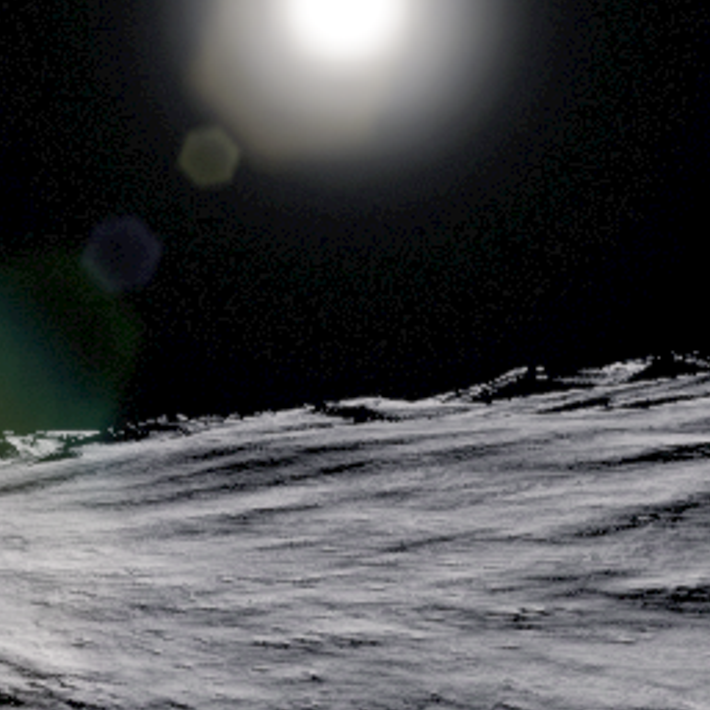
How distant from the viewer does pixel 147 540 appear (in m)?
58.5

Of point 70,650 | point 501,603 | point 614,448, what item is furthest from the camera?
point 614,448

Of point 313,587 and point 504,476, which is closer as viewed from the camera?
point 313,587

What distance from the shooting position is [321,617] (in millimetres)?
34189

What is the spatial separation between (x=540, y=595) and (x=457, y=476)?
39.6 meters

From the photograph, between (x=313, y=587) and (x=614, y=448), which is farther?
(x=614, y=448)

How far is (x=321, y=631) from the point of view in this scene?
106ft

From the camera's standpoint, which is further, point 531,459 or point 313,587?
point 531,459

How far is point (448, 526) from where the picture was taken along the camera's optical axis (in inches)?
2085

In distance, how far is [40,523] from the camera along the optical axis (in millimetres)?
73575

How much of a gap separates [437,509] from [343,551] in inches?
512

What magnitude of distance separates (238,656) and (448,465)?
53667mm

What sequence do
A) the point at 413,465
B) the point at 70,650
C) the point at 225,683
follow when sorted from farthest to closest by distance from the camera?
the point at 413,465 > the point at 70,650 > the point at 225,683

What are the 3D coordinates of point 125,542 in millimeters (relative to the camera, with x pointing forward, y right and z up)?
(57675, -15070, -11946)

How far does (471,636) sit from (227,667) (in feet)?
25.4

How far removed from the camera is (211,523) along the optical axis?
65336mm

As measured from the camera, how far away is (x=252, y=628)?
32925 mm

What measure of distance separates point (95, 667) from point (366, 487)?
48.3 m

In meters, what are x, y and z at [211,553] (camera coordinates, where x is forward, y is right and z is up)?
(50.61, -8.35, -10.77)

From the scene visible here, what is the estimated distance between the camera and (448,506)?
2386 inches

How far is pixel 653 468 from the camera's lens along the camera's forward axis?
6827 cm

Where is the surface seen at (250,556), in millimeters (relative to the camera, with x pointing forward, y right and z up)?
(48780, -5989, -10390)

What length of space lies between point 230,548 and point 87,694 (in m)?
26.5
